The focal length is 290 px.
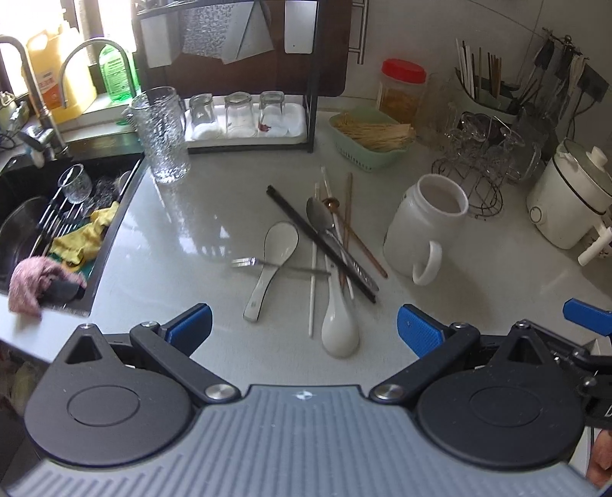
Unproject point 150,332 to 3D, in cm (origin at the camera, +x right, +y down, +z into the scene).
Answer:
(-5.3, 3.2, 8.5)

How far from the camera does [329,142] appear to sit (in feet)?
1.79

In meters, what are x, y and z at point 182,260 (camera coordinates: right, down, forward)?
(-0.171, 0.028, 0.371)

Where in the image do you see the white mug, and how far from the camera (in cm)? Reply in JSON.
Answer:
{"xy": [425, 229], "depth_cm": 30.4}

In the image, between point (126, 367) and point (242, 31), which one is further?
point (242, 31)

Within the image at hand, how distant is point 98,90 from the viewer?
0.60 meters

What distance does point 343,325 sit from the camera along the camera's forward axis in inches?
12.53

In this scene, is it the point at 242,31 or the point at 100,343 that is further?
the point at 242,31

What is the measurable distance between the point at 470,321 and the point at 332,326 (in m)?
0.20

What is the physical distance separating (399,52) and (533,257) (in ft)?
1.61

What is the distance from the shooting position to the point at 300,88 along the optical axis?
49.5cm

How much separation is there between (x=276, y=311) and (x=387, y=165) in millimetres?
343

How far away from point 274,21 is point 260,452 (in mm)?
473

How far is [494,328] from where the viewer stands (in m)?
0.33

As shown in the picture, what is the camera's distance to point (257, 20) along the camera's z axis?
333mm

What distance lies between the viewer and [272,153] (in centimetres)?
51.4

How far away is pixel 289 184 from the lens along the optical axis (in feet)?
1.53
